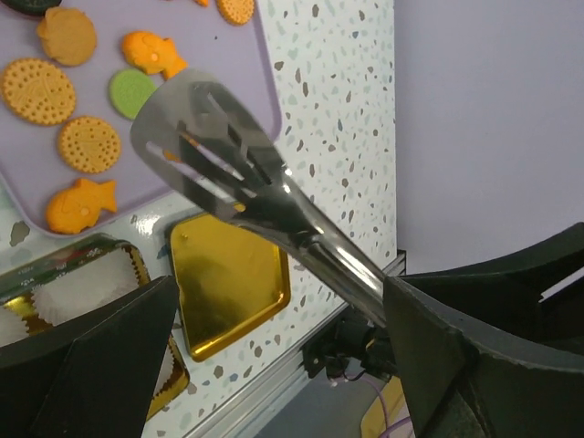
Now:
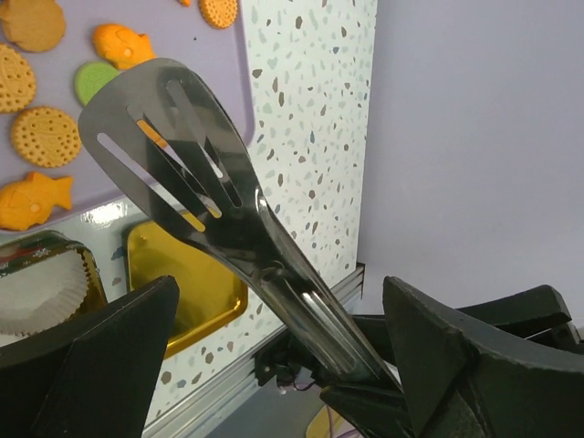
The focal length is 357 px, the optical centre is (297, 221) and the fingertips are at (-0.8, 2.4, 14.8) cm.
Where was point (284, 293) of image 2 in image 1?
[324, 262]
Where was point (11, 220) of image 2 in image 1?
[65, 224]
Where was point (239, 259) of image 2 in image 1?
[276, 230]
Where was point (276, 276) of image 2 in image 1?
[313, 242]
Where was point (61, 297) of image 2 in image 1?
[115, 296]
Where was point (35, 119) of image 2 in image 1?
[77, 129]
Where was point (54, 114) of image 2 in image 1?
[93, 122]
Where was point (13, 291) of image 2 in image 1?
[72, 291]
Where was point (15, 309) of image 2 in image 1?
[75, 308]
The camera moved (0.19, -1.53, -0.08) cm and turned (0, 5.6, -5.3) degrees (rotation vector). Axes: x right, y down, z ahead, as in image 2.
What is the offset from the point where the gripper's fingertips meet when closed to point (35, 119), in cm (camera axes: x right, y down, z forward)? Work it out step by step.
Same point in image 1: (77, 129)
Lens distortion: small, but there's too little parallax to triangulate reliably
Depth ≈ 26.9 cm
Right of the camera ≈ -20.1 cm
Down from the camera ≈ -7.8 cm
Offset = (right, down, depth) - fingertips = (-20.1, -7.8, 26.9) - (-0.8, 2.4, 14.8) = (-19.3, -10.2, 12.1) cm
Is that point where the fingertips would close? no
